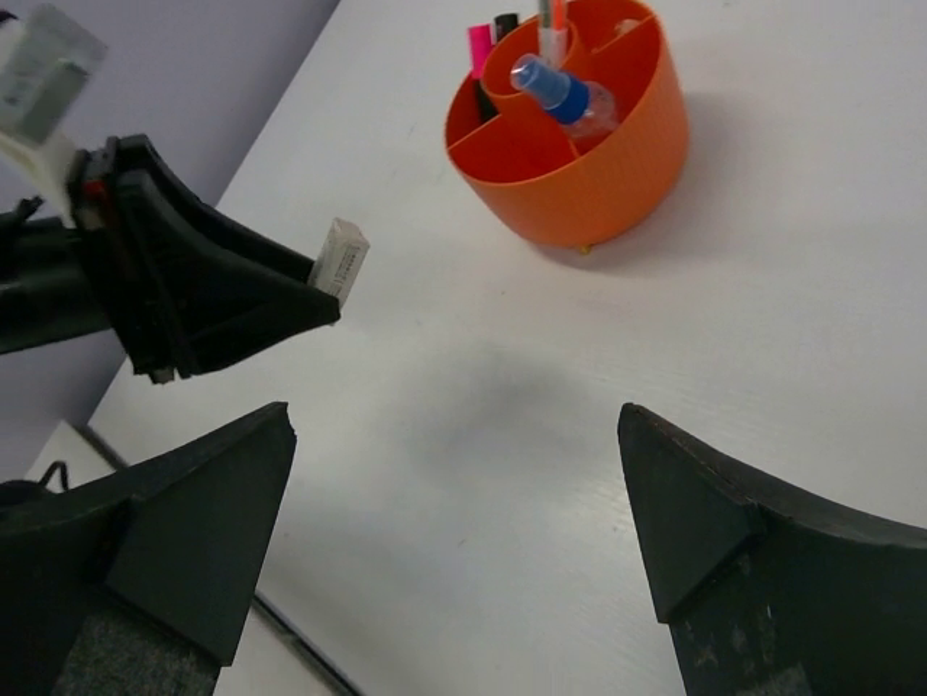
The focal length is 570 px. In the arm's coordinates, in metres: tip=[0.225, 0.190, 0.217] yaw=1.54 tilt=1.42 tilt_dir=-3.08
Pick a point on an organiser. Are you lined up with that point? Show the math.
Organiser: at (561, 196)
Going straight down, the gripper lands at: (668, 543)
Offset right in the image ~ -0.010 m
Offset up in the image ~ 0.183 m
Image right, in the arm's axes = (cos(yaw), sin(yaw)) = (cos(1.54), sin(1.54)) = (0.031, 1.000)
Image up, in the arm's axes = (-sin(yaw), cos(yaw)) = (-1.000, 0.031)
Move = offset right * image right + offset up * image up = -0.010 * (0.031, 1.000) + 0.183 * (-1.000, 0.031) = (-0.183, -0.004) m
Target = tip + move = (0.225, 0.190) + (-0.183, -0.004) = (0.042, 0.186) m
Length of the move = sqrt((-0.183)**2 + (-0.004)**2) = 0.183 m
Lined up (within 0.02 m)? 0.183 >= 0.02, so no
